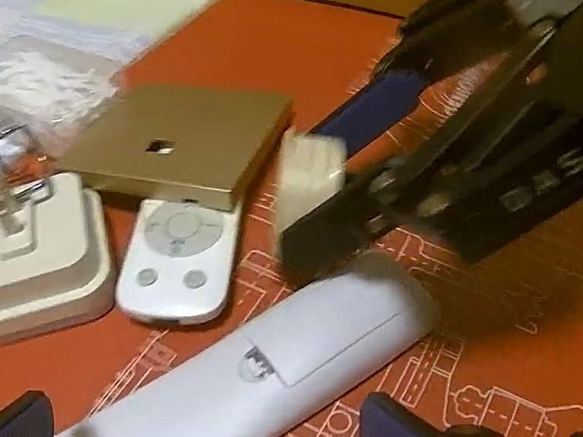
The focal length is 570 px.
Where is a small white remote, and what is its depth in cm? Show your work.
Position in the image: (178, 265)
Edges: (125, 257), (233, 270)
Span in the image = √((233 - 125)² + (270 - 257)²) = 109 px
Real span ≈ 4.2 cm
Depth = focal length · real span / span in the image = 570 · 4.2 / 109 = 22.0 cm
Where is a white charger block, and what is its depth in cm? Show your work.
Position in the image: (33, 257)
Edges: (18, 207), (45, 333)
Span in the image = √((45 - 18)² + (333 - 207)²) = 129 px
Real span ≈ 5.0 cm
Depth = focal length · real span / span in the image = 570 · 5.0 / 129 = 22.1 cm
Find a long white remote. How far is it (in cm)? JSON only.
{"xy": [247, 379], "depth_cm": 17.6}
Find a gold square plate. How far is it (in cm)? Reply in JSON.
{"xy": [186, 142], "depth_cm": 24.9}
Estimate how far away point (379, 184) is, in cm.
15.1
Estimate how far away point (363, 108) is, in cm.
21.0
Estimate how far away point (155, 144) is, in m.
0.253
